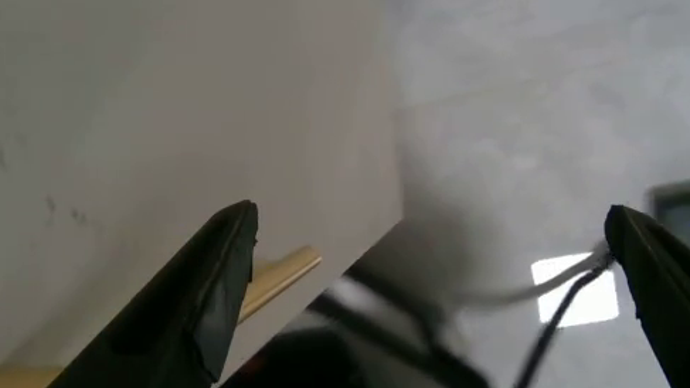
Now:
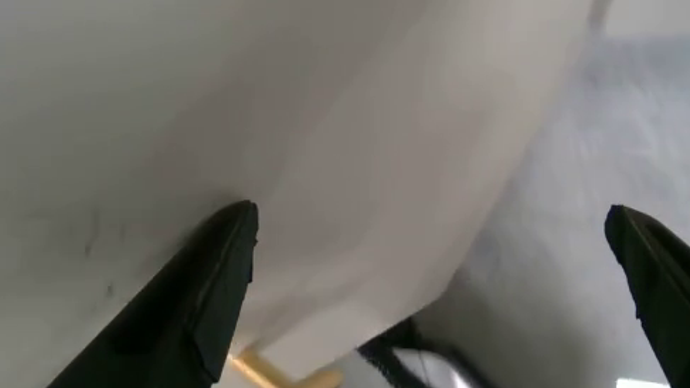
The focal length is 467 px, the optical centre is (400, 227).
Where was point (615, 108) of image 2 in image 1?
out of view
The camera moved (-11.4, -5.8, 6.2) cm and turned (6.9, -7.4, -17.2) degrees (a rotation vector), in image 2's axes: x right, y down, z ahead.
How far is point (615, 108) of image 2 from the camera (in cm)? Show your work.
Same point in image 1: out of view, so can't triangulate
Estimated depth: about 69.1 cm
